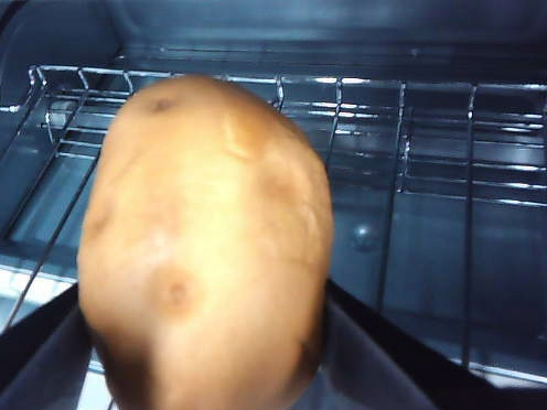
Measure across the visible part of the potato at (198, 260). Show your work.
True span ≈ 5.0 cm
Opposite edges: (79, 248), (326, 274)
Span in pixels = √((326 − 79)² + (274 − 248)²) = 248 px
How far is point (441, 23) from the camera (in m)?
0.249
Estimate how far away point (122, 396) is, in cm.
9.5
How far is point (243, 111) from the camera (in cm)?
10.0
